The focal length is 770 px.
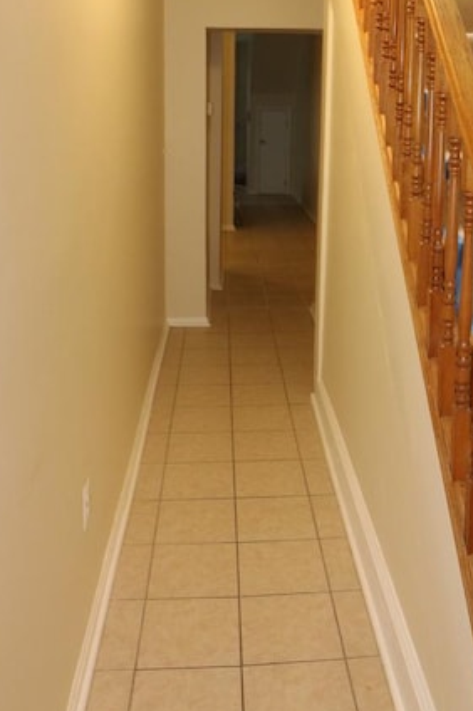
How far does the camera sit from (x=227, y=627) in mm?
2755

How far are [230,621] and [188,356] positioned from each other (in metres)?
2.52

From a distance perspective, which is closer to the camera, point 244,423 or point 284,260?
point 244,423

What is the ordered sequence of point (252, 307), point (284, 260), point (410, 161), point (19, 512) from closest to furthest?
point (19, 512), point (410, 161), point (252, 307), point (284, 260)

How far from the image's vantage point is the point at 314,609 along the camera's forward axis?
2.83 meters

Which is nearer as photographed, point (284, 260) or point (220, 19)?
point (220, 19)

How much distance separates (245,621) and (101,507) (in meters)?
0.62

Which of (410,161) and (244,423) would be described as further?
(244,423)

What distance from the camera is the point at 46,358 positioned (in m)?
1.86

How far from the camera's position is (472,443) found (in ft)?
5.26

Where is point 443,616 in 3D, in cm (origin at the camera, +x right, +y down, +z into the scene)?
(51, 62, 197)

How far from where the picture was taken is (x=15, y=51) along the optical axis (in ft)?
4.78

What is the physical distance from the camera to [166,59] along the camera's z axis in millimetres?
4932

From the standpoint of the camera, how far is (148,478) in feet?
12.0

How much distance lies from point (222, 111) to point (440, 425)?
5.26 metres

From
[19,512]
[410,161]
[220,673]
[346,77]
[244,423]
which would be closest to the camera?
[19,512]

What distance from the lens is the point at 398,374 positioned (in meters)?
2.43

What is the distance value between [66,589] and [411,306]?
47.3 inches

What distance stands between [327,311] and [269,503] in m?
1.11

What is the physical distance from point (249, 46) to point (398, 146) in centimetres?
968

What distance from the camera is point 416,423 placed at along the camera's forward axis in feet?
7.18

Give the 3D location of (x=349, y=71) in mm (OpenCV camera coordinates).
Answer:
(488, -1226, 3142)

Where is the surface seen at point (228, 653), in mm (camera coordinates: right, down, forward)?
(-11, 912, 2644)
